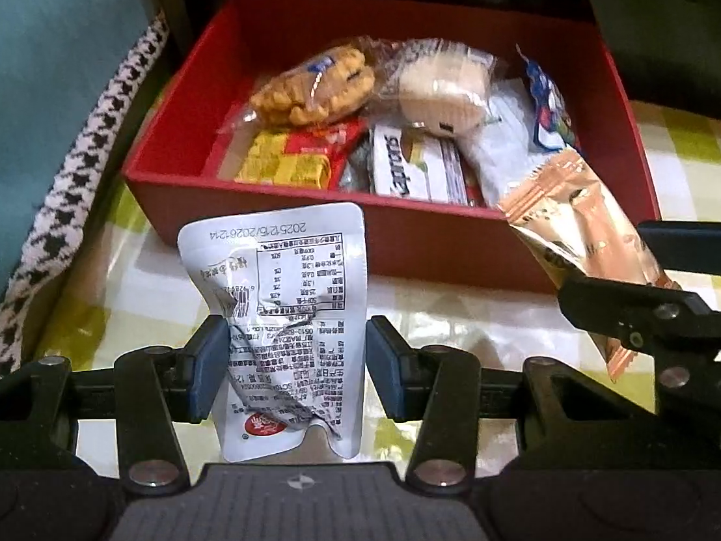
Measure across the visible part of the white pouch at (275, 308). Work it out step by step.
Actual span: about 8.2 cm
Endpoints: (269, 211), (285, 452)
Apparent span = sqrt((285 - 269)^2 + (452 - 211)^2) = 242 px
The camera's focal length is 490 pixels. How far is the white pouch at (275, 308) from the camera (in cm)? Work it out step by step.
Distance = focal length * actual span / apparent span = 490 * 8.2 / 242 = 16.6 cm
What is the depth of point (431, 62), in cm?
28.5
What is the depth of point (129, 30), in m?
0.32
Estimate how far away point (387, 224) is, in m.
0.24
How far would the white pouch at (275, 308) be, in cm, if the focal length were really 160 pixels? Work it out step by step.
Distance = focal length * actual span / apparent span = 160 * 8.2 / 242 = 5.4 cm
